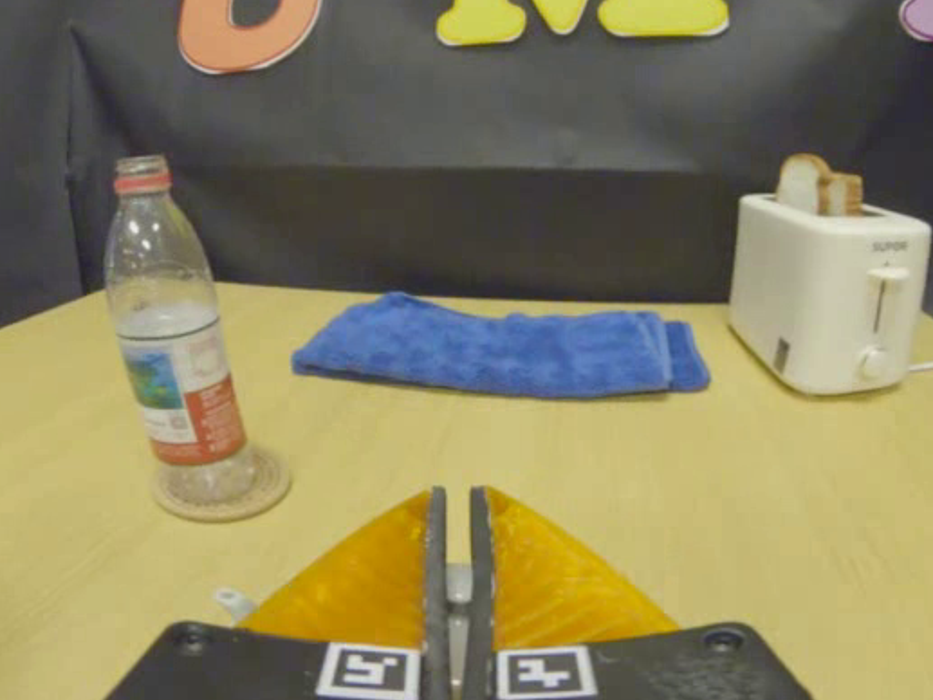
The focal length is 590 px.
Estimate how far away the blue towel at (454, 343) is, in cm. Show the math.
Actual size: about 37.3 cm
Edge pixels: (318, 333), (703, 363)
Size in pixels = sqrt((703 - 318)^2 + (363 - 333)^2) = 386 px
Depth = focal length * actual size / size in pixels = 590 * 37.3 / 386 = 57.0 cm
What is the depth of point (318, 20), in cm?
79.2
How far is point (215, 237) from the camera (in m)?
0.943
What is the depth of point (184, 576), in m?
0.250
